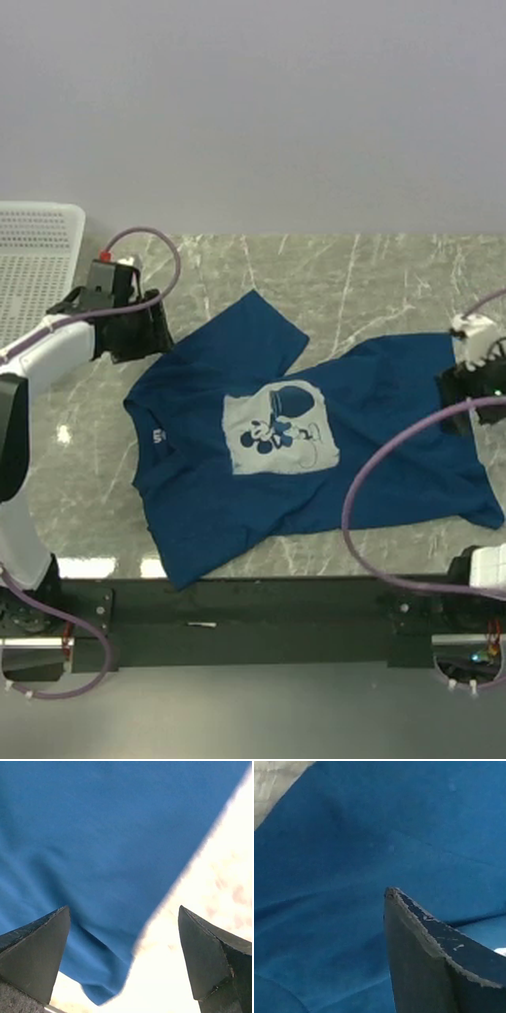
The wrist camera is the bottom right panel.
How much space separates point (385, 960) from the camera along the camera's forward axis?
24.2 centimetres

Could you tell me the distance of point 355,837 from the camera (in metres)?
0.21

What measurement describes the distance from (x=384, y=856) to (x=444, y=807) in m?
0.05

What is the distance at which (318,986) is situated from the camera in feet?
0.75

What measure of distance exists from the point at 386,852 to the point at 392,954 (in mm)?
95

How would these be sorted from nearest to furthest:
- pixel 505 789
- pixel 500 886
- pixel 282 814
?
pixel 282 814
pixel 505 789
pixel 500 886

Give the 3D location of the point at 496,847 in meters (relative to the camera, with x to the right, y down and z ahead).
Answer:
(0.074, -0.026, 0.253)

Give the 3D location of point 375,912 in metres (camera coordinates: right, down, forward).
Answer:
(-0.003, 0.014, 0.227)

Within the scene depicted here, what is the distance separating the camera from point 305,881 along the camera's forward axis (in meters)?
0.20

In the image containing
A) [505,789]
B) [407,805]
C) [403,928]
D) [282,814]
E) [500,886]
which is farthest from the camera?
[500,886]

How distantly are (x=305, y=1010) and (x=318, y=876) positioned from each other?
0.274 ft

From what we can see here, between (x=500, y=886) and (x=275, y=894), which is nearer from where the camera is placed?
(x=275, y=894)

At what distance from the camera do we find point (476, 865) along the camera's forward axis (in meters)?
0.25

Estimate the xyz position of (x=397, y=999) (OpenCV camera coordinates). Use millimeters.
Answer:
(5, 36, 128)

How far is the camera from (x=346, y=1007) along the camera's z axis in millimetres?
244

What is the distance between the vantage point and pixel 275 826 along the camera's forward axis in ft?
0.62

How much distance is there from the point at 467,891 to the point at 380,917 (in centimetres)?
6.1

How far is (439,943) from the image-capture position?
0.308ft

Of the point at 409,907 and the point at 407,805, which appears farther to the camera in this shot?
the point at 407,805

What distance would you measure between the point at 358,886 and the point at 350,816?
0.04m

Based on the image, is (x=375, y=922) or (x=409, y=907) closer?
(x=409, y=907)

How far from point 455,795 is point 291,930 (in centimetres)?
12.3

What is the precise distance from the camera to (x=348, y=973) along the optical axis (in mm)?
234
